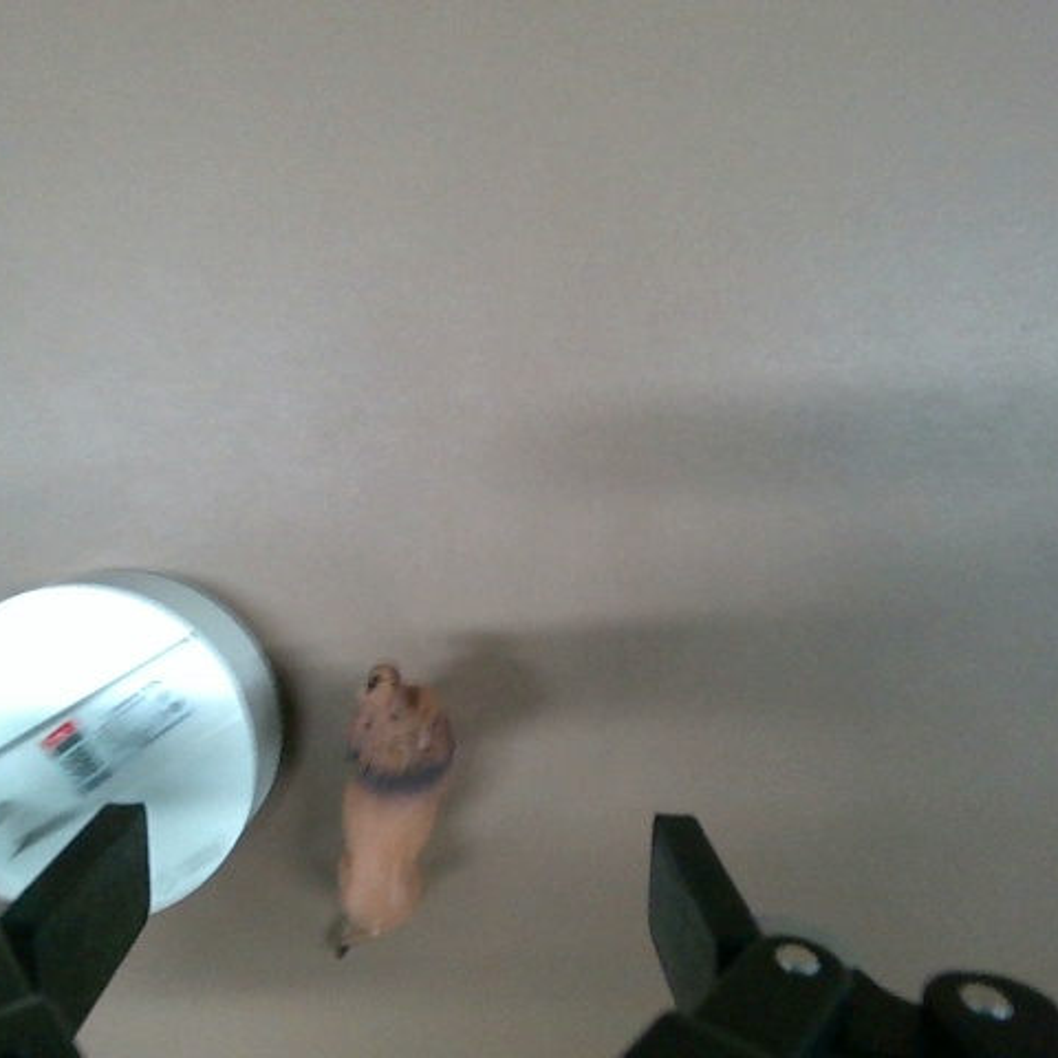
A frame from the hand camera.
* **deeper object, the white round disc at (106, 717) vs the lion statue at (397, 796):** white round disc
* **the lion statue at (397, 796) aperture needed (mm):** 30
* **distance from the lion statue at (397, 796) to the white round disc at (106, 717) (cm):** 11.1
